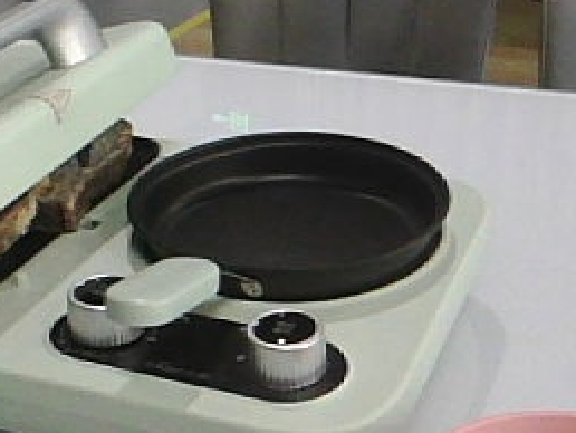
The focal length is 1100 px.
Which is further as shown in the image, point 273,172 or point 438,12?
point 438,12

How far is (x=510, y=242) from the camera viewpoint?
0.676 meters

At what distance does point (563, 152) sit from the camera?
0.802 m

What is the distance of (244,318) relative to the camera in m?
0.484

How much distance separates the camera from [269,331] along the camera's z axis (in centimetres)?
43.9

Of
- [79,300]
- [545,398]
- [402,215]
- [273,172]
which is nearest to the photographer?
[79,300]

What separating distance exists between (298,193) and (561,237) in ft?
0.588

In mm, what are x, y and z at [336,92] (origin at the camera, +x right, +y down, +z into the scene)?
(40, -104, 930)

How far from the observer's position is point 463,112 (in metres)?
0.881

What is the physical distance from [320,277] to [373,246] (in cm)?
6.1

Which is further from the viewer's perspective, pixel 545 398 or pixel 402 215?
pixel 402 215

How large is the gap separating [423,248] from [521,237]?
0.188m

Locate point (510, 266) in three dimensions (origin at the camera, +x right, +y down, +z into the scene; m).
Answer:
(0.130, 0.030, 0.649)

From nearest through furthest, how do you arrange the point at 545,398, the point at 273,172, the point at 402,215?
1. the point at 545,398
2. the point at 402,215
3. the point at 273,172

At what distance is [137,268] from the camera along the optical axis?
529 millimetres

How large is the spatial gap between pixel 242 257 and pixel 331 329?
0.080 meters

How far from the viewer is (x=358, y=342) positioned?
0.466 metres

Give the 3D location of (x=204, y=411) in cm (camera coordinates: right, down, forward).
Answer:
(-3.3, 7.6, 42.4)

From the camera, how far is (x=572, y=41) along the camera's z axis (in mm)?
1269

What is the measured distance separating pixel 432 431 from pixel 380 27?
1428 millimetres

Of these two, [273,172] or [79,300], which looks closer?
[79,300]

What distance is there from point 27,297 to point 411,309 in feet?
0.579

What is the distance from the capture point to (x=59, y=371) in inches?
17.70
